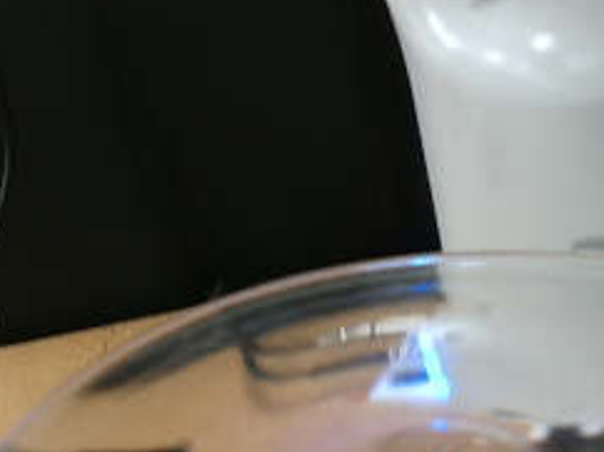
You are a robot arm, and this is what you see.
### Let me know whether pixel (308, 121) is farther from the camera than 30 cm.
Yes

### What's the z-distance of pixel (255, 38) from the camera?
56 cm

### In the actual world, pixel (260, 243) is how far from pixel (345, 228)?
7 cm

